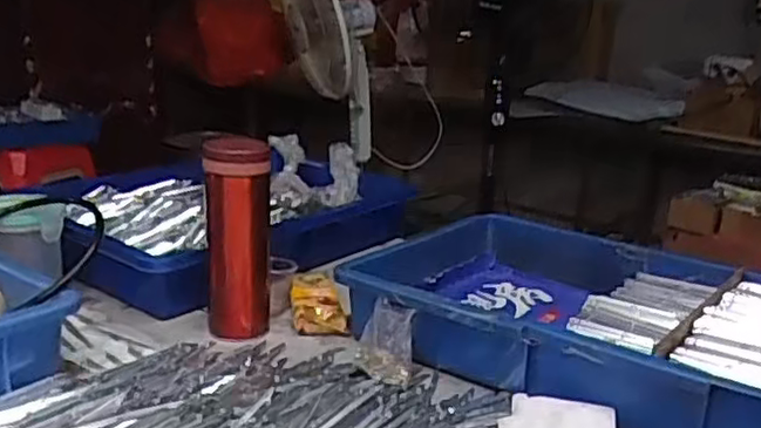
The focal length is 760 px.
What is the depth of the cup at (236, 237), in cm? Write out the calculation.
Endpoints: (235, 134), (235, 339)
True size ≈ 19.7 cm
Size in pixels = 339 - 134 = 205 px
Depth = focal length × true size / size in pixels = 760 × 19.7 / 205 = 73.0 cm
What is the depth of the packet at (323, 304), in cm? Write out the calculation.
Endpoints: (319, 272), (319, 335)
True size ≈ 6.7 cm
Size in pixels = 335 - 272 = 63 px
Depth = focal length × true size / size in pixels = 760 × 6.7 / 63 = 80.8 cm
